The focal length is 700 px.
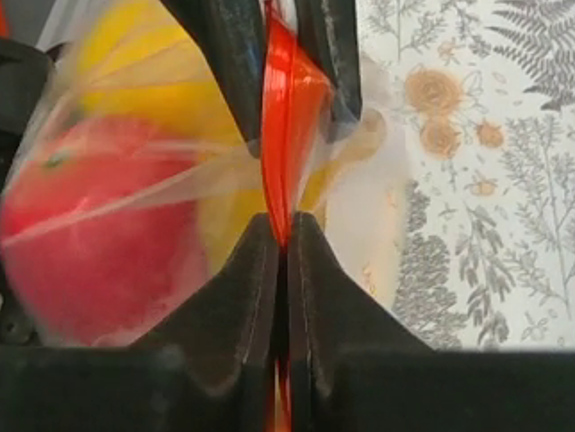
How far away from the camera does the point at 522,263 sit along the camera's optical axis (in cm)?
48.7

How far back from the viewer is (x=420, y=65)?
0.553m

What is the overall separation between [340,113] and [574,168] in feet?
1.439

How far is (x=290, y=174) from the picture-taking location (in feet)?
0.403

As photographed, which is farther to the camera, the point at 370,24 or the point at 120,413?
the point at 370,24

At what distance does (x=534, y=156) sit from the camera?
52.1 centimetres

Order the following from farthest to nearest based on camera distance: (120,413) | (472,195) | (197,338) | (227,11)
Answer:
(472,195) > (227,11) > (197,338) > (120,413)

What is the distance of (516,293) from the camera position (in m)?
0.478

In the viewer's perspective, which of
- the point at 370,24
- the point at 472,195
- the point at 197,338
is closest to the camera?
the point at 197,338

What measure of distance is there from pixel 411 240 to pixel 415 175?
5.1 cm

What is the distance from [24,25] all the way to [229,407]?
594 mm

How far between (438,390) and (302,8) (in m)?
0.098

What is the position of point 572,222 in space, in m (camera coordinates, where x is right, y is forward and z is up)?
(0.202, 0.499, -0.004)

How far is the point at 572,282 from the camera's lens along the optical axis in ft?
1.579

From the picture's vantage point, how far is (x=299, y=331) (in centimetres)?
8.7

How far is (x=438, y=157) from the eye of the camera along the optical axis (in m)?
0.520

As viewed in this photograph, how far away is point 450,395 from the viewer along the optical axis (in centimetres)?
3.4

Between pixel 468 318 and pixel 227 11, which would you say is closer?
pixel 227 11

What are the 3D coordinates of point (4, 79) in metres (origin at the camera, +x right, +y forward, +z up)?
(-0.157, 0.383, 0.076)

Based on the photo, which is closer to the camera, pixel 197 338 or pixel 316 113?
pixel 197 338

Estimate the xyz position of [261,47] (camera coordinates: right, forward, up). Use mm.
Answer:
(-4, 119, 29)

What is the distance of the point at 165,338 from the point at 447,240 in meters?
0.428

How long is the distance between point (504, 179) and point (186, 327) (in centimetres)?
45.9
